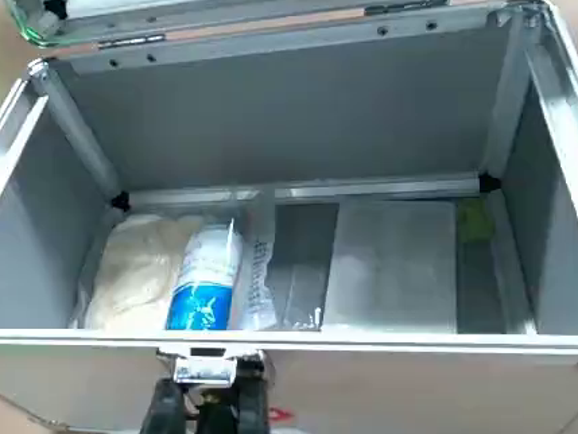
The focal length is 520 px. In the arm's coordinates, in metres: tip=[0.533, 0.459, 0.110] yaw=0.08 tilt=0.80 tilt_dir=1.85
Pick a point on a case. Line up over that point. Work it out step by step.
Case: at (418, 96)
Where the gripper would land: (215, 406)
Offset right in the image ≈ 0.093 m
Offset up in the image ≈ 0.157 m
Image right, in the arm's axes = (cos(yaw), sin(yaw)) = (cos(0.08), sin(0.08)) = (0.997, 0.080)
Image up, in the arm's axes = (-sin(yaw), cos(yaw)) = (-0.080, 0.997)
Move = offset right * image right + offset up * image up = 0.093 * (0.997, 0.080) + 0.157 * (-0.080, 0.997) = (0.080, 0.164) m
Goal = tip + move = (0.533, 0.459) + (0.080, 0.164) = (0.613, 0.623) m
Length of the move = sqrt(0.080^2 + 0.164^2) = 0.182 m
Lined up to begin with (within 0.02 m)? 0.182 >= 0.02, so no
